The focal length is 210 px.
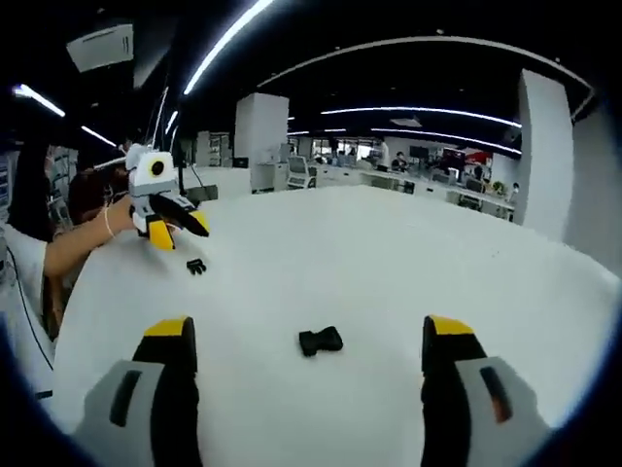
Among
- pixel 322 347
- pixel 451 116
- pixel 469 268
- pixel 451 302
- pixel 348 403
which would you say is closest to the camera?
pixel 348 403

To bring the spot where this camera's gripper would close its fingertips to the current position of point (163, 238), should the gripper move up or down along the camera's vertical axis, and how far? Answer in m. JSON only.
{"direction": "up", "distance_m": 0.048}

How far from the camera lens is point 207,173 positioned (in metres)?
1.816

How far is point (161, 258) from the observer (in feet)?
0.745

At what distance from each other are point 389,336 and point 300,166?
10.884 feet

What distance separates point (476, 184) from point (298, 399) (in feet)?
12.790

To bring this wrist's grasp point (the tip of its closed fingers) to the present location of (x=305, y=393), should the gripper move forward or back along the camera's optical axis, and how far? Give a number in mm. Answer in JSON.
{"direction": "back", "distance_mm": 34}

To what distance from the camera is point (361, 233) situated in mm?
353

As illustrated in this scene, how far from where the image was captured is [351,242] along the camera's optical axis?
314 millimetres

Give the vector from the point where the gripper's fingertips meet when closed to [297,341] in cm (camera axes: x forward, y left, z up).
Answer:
(0.6, 2.1, -2.4)

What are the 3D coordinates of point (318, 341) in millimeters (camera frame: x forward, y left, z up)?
(130, -5, -76)

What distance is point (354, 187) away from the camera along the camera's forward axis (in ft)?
3.201

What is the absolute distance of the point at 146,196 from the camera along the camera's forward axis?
0.229 meters

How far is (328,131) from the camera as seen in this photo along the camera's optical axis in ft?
17.241

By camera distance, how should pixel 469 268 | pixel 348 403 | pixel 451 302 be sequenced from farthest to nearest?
pixel 469 268 → pixel 451 302 → pixel 348 403

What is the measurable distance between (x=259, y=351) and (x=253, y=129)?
4.907 metres

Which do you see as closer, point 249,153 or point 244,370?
point 244,370

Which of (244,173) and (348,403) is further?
(244,173)

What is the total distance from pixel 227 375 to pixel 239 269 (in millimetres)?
137

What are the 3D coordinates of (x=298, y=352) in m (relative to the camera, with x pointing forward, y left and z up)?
(0.124, 0.008, -0.083)

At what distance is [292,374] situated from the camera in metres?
0.108

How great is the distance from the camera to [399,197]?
772mm

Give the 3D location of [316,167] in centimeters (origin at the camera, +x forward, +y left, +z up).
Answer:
(317.0, -9.2, 103.4)

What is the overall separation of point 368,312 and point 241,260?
0.532ft

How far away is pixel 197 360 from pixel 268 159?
15.722ft

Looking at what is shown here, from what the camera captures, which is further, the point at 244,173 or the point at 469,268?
the point at 244,173

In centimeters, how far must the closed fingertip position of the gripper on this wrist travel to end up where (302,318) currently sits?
3.8
